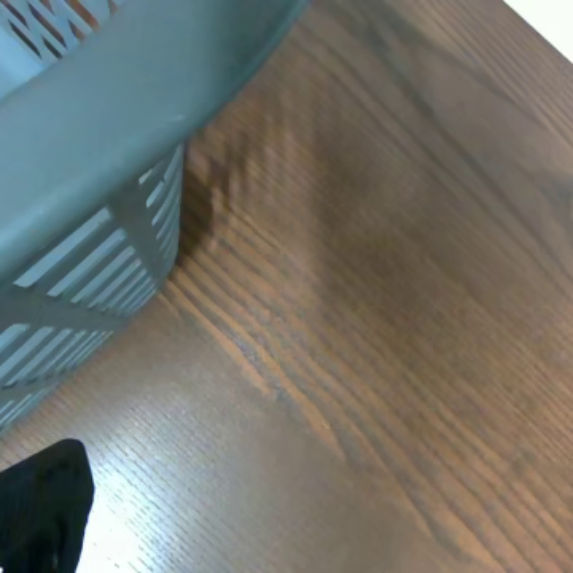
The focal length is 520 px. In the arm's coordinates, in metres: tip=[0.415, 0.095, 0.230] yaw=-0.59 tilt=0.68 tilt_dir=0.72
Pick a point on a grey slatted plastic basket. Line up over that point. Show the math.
Grey slatted plastic basket: pixel (3, 150)
Spot straight below the gripper: (253, 413)
Error right in the image ≈ -0.056 m
Error up in the image ≈ 0.051 m
Image right, in the arm's axes = (cos(yaw), sin(yaw)) = (cos(-0.59), sin(-0.59)) = (0.831, -0.556)
Image up, in the arm's axes = (-sin(yaw), cos(yaw)) = (0.556, 0.831)
Move = error right × image right + error up × image up = -0.056 × (0.831, -0.556) + 0.051 × (0.556, 0.831) = (-0.018, 0.074) m
Goal = tip + move = (0.415, 0.095) + (-0.018, 0.074) = (0.397, 0.169) m
Distance to move = √((-0.018)² + 0.074²) = 0.076 m
Lined up to begin with (within 0.02 m)? 0.076 ≥ 0.02, so no
